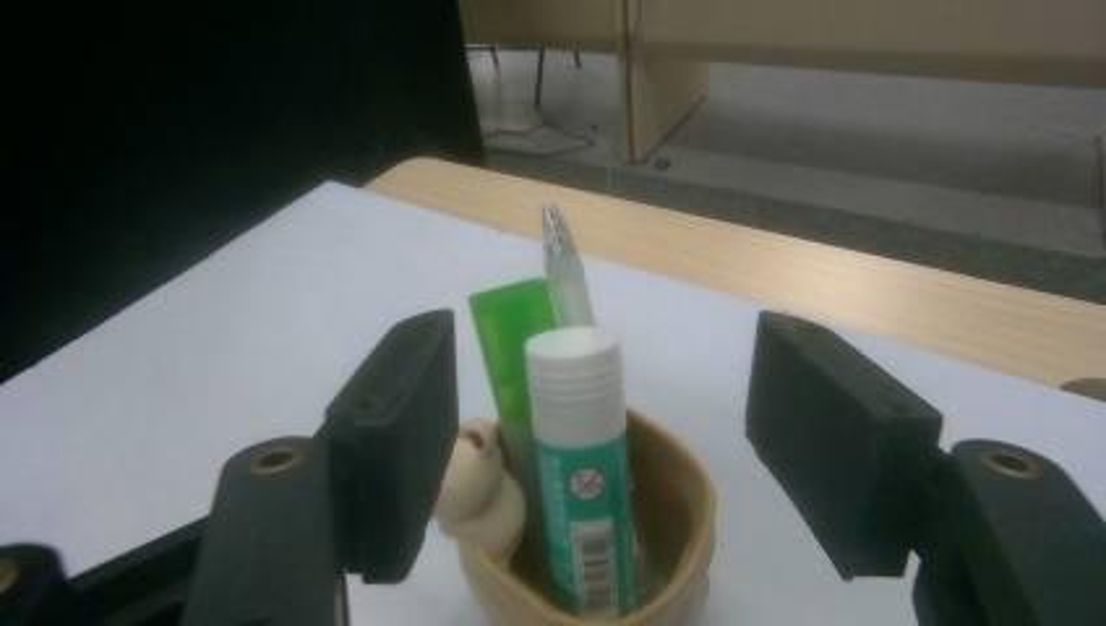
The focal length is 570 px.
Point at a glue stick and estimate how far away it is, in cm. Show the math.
Location: (575, 356)
Edges: (540, 477), (626, 468)
Apparent span = sqrt((626 - 540)**2 + (477 - 468)**2) = 86 px
True span ~ 2.3 cm
Distance from the camera = focal length * true span / apparent span = 570 * 2.3 / 86 = 15.2 cm
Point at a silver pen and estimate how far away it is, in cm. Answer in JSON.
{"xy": [567, 280], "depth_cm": 16.5}
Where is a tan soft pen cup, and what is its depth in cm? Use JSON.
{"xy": [674, 489], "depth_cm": 17.6}
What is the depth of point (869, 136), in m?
1.79
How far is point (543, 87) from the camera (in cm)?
238.1
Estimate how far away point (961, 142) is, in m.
1.71
